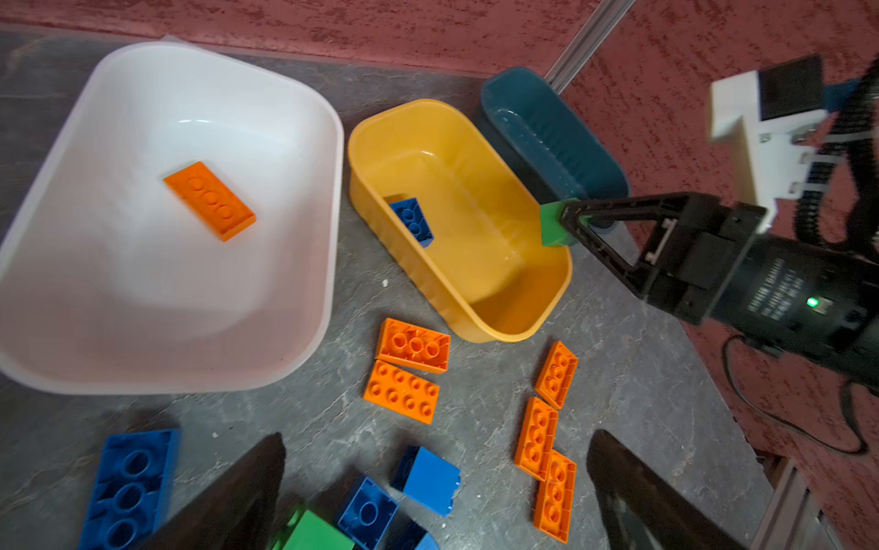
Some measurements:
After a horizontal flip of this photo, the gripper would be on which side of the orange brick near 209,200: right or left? Left
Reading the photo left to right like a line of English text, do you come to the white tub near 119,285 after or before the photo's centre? Before
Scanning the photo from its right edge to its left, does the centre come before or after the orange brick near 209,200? Before
